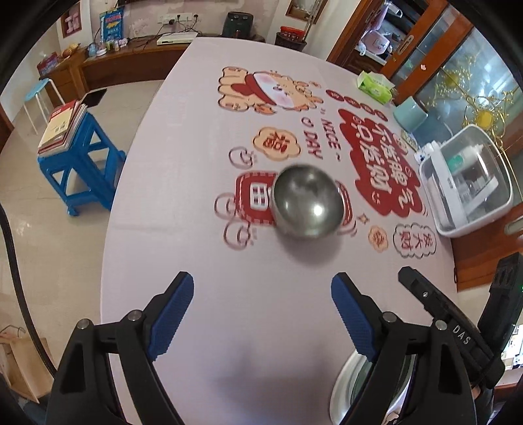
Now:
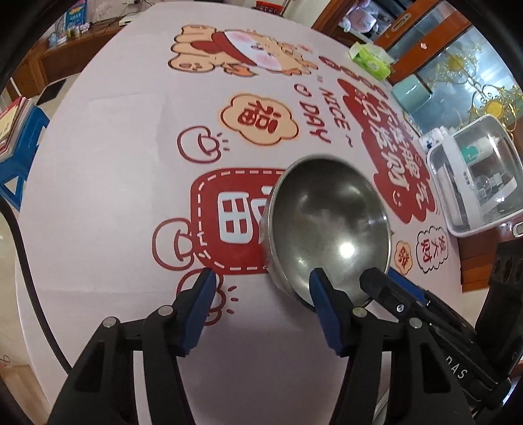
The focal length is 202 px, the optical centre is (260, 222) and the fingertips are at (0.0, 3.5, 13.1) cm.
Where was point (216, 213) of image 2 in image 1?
[249, 193]
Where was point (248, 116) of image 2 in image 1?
[269, 142]
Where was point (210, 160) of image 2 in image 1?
[247, 166]
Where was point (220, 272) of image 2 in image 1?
[248, 222]
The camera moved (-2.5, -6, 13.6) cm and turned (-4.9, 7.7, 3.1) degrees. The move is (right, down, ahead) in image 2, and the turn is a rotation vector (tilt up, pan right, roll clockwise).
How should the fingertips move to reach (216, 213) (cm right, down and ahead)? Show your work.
Match in image 1: (249, 193)
Lens distortion: small
Corrected for the turn = (249, 193) rotated by (4.9, -7.7, -3.1) degrees = (219, 176)
Parallax in y = 176 − 213 = -37 px
Pixels from centre = 176 − 222 = -46 px
Depth = (focal length × move down − pixels from centre × move ahead) ÷ parallax = (202 × (-6) − (-46) × 13.6) ÷ (-37) = (-1212 − (-625.6)) ÷ (-37) = -586.4 ÷ (-37) = 15.8 cm
Right of the camera = (x − centre x) × depth ÷ focal length = (216 − 260) × 15.8 ÷ 202 = -3.4 cm
Down from the camera = (y − centre y) × depth ÷ focal length = (213 − 222) × 15.8 ÷ 202 = -0.7 cm
From the fingertips = (right, down, depth) − fingertips = (-3.4, -0.7, 15.8) − (0.0, 3.5, 13.1) = (-3.4, -4.2, 2.7) cm
Between the fingers? no
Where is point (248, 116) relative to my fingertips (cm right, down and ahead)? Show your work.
Match in image 1: (269, 142)
Lens distortion: too large to triangulate
Depth by eye ≈ 19.7 cm
Right of the camera ≈ -1.3 cm
Down from the camera ≈ -11.4 cm
From the fingertips = (right, down, depth) − fingertips = (-1.3, -11.4, 19.7) − (0.0, 3.5, 13.1) = (-1.3, -14.9, 6.6) cm
Between the fingers? no
